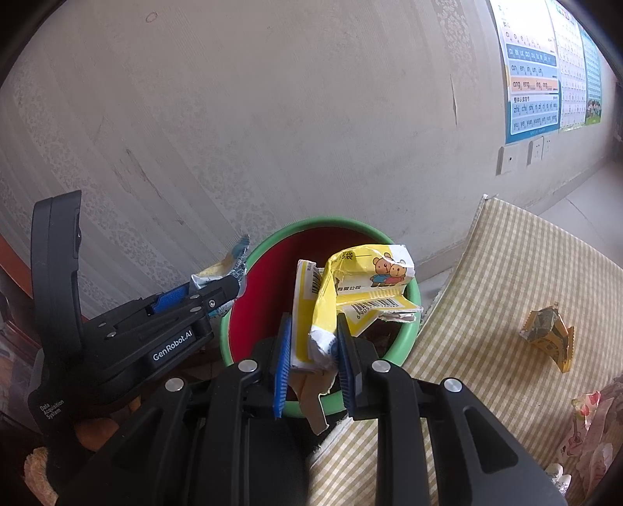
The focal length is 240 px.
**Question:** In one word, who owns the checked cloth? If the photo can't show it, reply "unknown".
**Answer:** Unknown

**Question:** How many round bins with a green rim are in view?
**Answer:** Just one

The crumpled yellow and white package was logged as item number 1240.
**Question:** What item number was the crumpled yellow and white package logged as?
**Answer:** It was logged as item number 1240.

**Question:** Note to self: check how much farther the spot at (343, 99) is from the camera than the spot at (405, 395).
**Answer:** 0.258 metres

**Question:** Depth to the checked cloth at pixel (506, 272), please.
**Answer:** 0.208 metres

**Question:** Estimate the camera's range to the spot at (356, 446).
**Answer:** 0.162 metres

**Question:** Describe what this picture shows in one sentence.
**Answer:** Black gripper jaws hold a crumpled yellow and white package over a round bin with a green rim and red inside, next to a checked cloth with crumpled wrappers on it and a wall with posters.

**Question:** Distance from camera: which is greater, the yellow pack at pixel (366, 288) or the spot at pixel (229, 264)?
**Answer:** the spot at pixel (229, 264)

